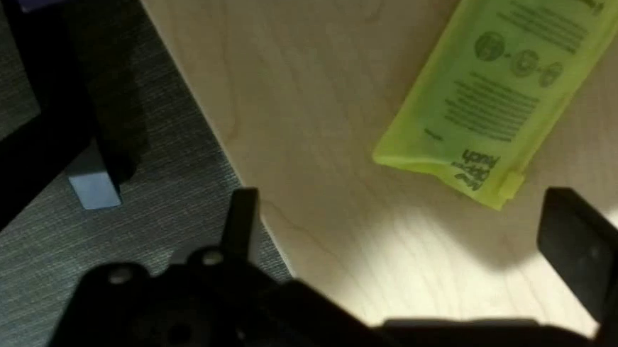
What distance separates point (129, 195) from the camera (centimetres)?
Approx. 109 centimetres
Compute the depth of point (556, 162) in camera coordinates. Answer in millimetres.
Approx. 215 millimetres
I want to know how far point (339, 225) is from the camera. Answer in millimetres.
Approx. 226 millimetres
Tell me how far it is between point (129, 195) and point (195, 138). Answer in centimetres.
Approx. 19 centimetres
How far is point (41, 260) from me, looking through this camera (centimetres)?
Approx. 116 centimetres
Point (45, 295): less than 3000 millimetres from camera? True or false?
True
